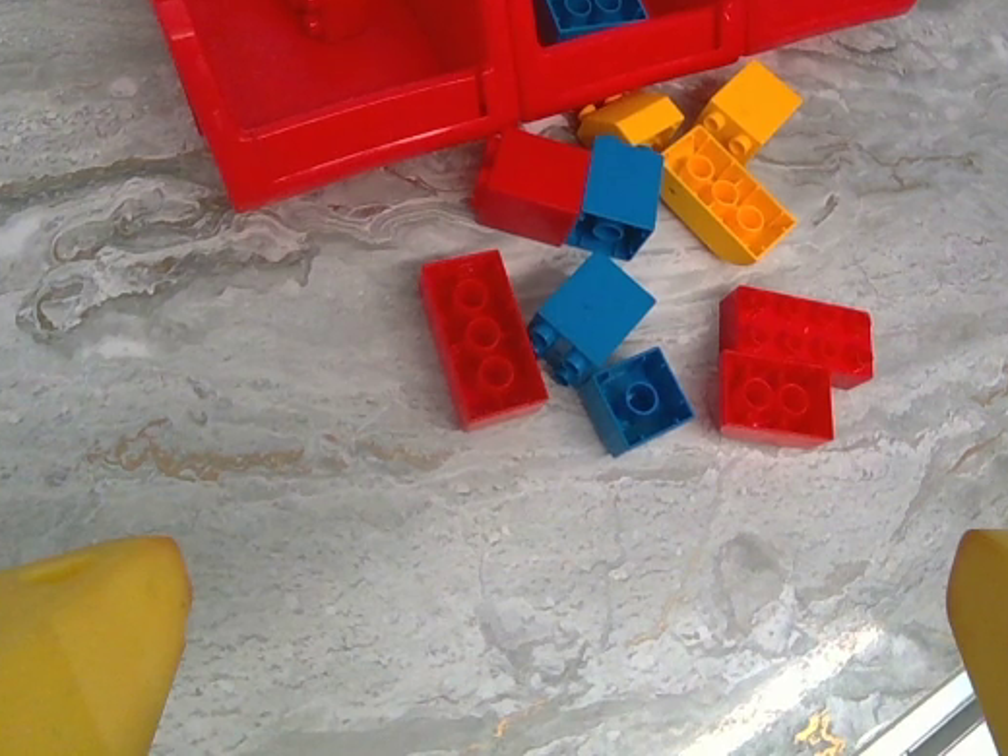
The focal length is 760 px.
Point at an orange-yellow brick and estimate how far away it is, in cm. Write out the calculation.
Position in the image: (710, 192)
Endpoints: (668, 149), (768, 249)
Size in pixels = √((768 - 668)² + (249 - 149)²) = 141 px
True size ≈ 6.4 cm
Distance from the camera = focal length × true size / size in pixels = 760 × 6.4 / 141 = 34.5 cm
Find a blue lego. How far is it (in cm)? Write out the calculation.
Position in the image: (594, 311)
Endpoints: (546, 363), (629, 275)
Size in pixels = √((629 - 546)² + (363 - 275)²) = 121 px
True size ≈ 4.7 cm
Distance from the camera = focal length × true size / size in pixels = 760 × 4.7 / 121 = 29.5 cm
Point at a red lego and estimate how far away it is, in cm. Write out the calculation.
Position in the image: (487, 353)
Endpoints: (458, 259), (506, 416)
Size in pixels = √((506 - 458)² + (416 - 259)²) = 164 px
True size ≈ 6.5 cm
Distance from the camera = focal length × true size / size in pixels = 760 × 6.5 / 164 = 30.1 cm
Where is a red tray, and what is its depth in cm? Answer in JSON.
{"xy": [460, 59], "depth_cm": 32.7}
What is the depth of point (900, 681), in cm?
29.7
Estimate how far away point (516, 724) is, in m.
0.261
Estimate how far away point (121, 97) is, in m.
0.314
